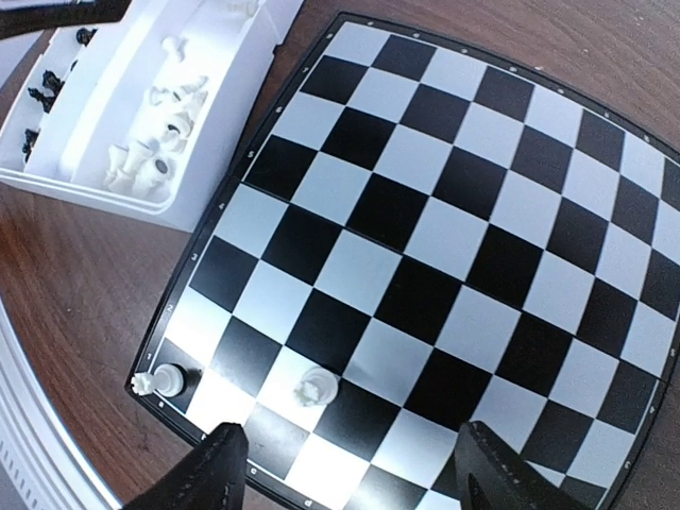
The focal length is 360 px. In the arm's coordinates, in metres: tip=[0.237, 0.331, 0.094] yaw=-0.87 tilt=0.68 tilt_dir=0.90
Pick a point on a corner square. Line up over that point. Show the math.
Corner square: pixel (191, 383)
Going straight down, the gripper lands at: (373, 406)
Offset right in the picture ≈ -0.095 m
Offset up in the picture ≈ 0.007 m
Picture right, in the arm's axes = (cos(yaw), sin(yaw)) = (cos(-0.87), sin(-0.87)) = (0.645, -0.764)
Picture up, in the arm's axes = (-sin(yaw), cos(yaw)) = (0.764, 0.645)
Move = offset right × picture right + offset up × picture up = -0.095 × (0.645, -0.764) + 0.007 × (0.764, 0.645) = (-0.056, 0.077) m
New position = tip + move = (0.237, 0.331) + (-0.056, 0.077) = (0.181, 0.408) m
Distance to move = √((-0.056)² + 0.077²) = 0.095 m
Lined up to begin with (within 0.02 m)? 0.095 ≥ 0.02, so no
